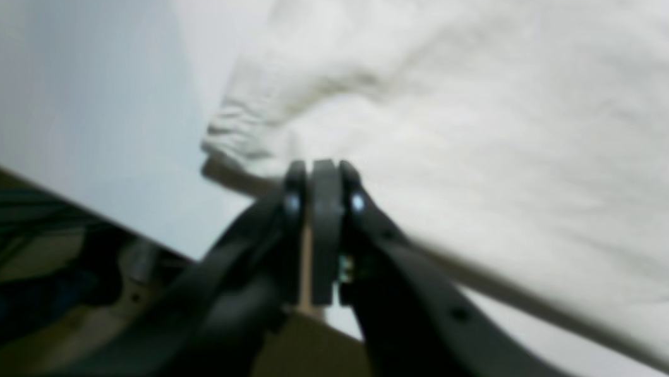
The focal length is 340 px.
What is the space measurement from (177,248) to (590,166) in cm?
16.3

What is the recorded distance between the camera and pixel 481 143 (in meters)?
0.13

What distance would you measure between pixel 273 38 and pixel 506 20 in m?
0.09

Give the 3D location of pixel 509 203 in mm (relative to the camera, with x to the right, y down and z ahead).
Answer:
(65, 6, 131)

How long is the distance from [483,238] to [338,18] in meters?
0.10

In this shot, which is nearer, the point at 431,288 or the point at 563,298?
the point at 431,288

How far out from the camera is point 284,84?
13.7 centimetres

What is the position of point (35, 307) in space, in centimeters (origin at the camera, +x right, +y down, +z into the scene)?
(-58.8, 23.3, 62.3)

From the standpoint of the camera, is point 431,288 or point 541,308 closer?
point 431,288

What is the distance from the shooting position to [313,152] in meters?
0.14

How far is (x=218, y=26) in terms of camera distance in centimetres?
14.0

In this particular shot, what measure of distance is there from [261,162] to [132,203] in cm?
6.0

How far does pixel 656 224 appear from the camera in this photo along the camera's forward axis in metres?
0.13

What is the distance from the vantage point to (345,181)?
0.10 m

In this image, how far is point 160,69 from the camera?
0.465 ft

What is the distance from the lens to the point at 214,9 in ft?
0.46

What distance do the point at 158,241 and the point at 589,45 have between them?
7.17 inches

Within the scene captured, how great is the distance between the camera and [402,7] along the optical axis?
0.442 ft

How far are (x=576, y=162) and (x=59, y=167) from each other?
21.1 centimetres

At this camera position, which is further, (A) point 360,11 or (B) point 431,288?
(A) point 360,11

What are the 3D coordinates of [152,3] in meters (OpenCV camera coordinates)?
(-0.076, -0.077, 0.142)
